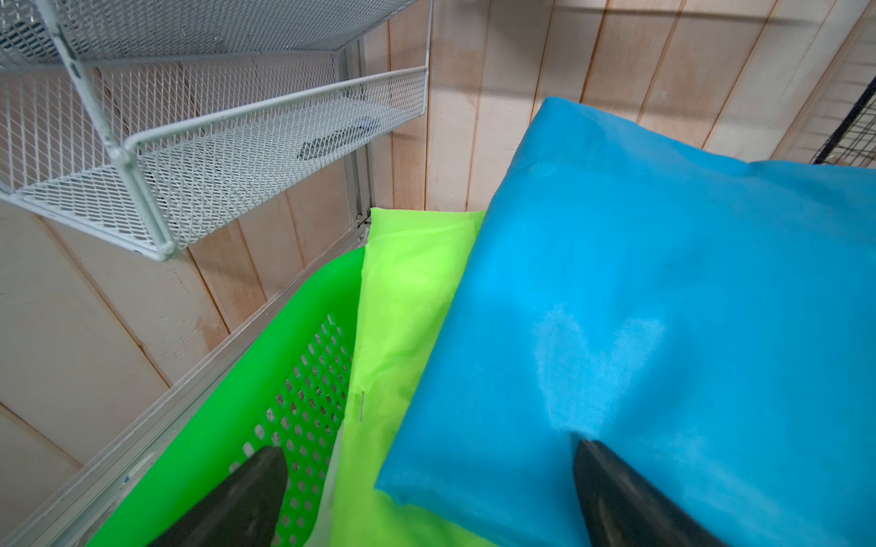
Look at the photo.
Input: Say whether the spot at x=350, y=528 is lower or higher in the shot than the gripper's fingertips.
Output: In the shot, the spot at x=350, y=528 appears lower than the gripper's fingertips.
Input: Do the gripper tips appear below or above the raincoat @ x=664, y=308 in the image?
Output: In the image, the gripper tips are below the raincoat @ x=664, y=308.
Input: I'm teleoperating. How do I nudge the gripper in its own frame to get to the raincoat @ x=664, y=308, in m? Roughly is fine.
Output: It's 0.08 m right, 0.03 m up and 0.03 m forward in the gripper's frame.
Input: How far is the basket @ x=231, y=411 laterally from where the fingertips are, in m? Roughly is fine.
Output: Should be 0.08 m left.
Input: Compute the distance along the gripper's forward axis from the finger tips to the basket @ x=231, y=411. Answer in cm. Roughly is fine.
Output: Looks like 2 cm.
